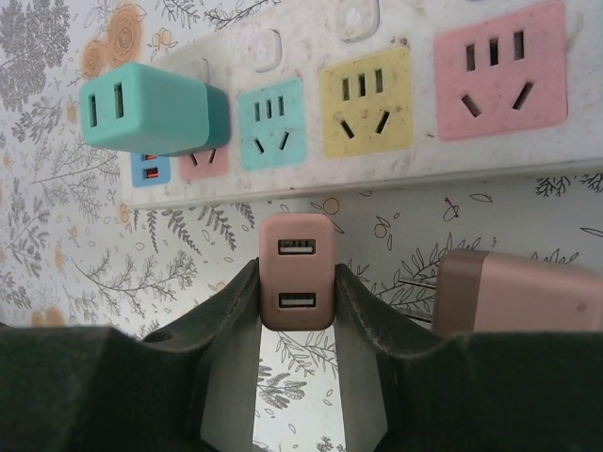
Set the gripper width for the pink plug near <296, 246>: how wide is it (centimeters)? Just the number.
2.5
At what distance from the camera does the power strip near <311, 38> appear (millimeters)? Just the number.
140
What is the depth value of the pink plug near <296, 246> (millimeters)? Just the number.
125
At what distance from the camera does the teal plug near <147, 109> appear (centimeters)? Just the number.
13.0
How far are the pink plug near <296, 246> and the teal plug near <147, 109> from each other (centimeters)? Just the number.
7.1
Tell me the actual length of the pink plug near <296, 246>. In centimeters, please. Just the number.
4.0
